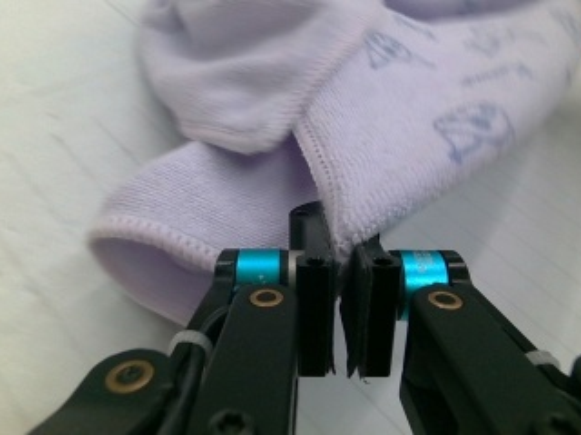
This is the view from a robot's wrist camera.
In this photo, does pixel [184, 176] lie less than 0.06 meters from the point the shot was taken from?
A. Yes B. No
B
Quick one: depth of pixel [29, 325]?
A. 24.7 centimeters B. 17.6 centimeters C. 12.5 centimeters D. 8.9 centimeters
C
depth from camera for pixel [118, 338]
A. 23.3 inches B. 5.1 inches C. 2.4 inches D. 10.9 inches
B
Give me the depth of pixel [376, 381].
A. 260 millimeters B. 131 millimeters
B
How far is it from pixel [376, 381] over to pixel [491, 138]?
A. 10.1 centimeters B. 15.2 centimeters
A
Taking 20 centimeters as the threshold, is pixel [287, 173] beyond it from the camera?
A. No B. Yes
A
